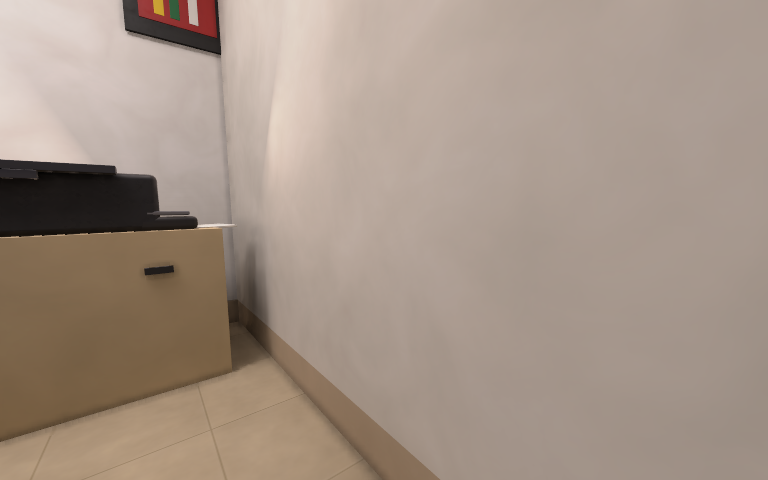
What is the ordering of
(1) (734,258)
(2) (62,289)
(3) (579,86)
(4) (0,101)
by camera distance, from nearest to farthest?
(1) (734,258)
(3) (579,86)
(2) (62,289)
(4) (0,101)

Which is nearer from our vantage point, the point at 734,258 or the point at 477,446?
the point at 734,258

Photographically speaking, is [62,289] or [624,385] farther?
[62,289]

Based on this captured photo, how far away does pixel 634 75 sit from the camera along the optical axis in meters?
0.37

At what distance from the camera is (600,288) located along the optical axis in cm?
41.2

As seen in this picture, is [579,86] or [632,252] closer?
[632,252]

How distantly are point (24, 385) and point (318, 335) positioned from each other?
1037 millimetres

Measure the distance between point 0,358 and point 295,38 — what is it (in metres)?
1.50

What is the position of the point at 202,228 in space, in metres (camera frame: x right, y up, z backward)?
(-0.860, 0.054, -1.468)

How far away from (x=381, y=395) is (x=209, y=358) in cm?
100.9

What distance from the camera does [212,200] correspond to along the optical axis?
212.0 cm

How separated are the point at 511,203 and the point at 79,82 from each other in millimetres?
2370

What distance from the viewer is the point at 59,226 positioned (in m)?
1.15

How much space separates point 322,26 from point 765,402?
1193mm

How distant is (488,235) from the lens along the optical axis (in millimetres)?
543

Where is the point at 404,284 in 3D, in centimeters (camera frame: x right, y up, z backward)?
(4.9, -10.5, -73.4)

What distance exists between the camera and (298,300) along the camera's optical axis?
1.29 m

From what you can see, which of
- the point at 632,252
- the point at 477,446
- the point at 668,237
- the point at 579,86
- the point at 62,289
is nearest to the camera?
the point at 668,237

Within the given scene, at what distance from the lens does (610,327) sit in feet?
1.33

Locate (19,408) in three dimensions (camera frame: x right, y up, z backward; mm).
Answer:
(-1279, -591, -1088)

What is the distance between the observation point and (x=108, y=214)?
1.23 meters

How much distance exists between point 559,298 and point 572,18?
38.5cm

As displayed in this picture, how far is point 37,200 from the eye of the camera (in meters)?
1.12
